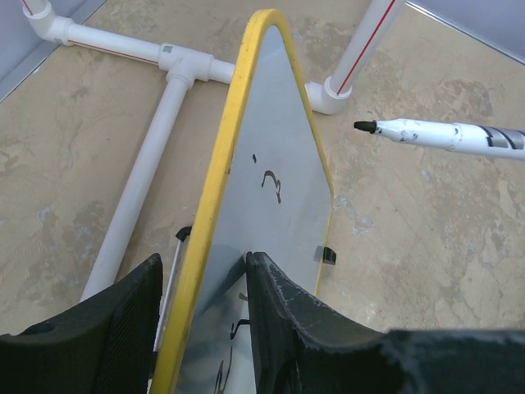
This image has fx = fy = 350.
Input: Would pushing the marker at (488, 141) toward the gripper mean moving it rightward in the camera's view?
Output: no
Input: Between saying the marker at (488, 141) is on the photo's right and saying it is on the photo's left, which is accurate, the second or the first?
Output: the first
